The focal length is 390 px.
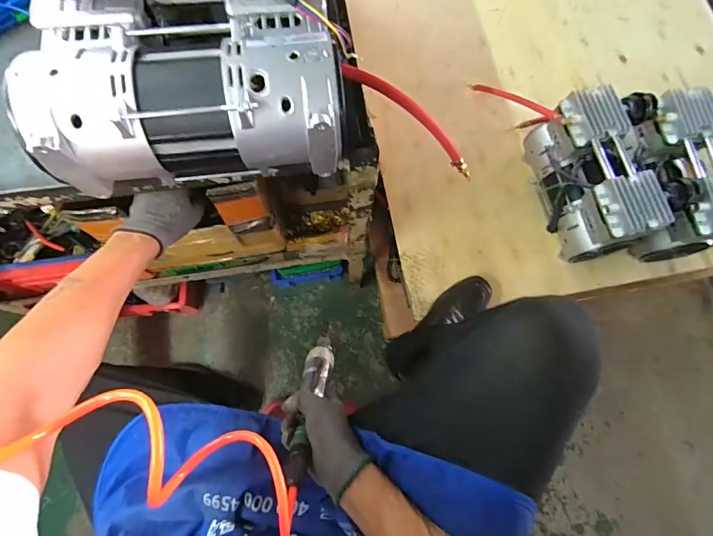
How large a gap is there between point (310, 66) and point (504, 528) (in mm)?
481

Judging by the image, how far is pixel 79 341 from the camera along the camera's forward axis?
365 mm

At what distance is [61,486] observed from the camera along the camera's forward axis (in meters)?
0.972

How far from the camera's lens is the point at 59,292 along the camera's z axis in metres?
0.387

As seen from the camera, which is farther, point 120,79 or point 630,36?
point 630,36

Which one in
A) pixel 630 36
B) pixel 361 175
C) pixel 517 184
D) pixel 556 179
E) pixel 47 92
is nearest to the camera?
pixel 47 92

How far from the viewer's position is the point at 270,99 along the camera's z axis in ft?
1.185

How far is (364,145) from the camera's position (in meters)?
0.489

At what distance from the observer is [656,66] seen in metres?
1.011

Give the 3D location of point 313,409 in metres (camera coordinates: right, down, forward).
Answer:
(-0.051, 0.167, 0.464)

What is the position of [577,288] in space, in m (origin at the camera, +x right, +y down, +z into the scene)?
(0.485, 0.045, 0.856)

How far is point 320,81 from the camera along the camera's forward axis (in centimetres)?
36.4

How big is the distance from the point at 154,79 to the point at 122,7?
0.103m

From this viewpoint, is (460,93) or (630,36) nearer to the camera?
(460,93)

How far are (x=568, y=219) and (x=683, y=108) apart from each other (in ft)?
0.882

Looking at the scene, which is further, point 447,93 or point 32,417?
point 447,93

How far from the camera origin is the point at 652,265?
0.850m

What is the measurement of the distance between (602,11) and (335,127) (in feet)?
3.967

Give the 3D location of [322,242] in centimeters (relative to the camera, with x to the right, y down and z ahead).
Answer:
(-7.5, -5.7, 86.7)

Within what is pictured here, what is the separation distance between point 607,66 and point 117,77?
108.5 centimetres

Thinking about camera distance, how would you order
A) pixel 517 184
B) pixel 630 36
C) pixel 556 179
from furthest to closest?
pixel 630 36
pixel 517 184
pixel 556 179

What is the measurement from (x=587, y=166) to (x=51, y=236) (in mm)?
1042

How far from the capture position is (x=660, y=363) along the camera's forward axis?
1.169 m
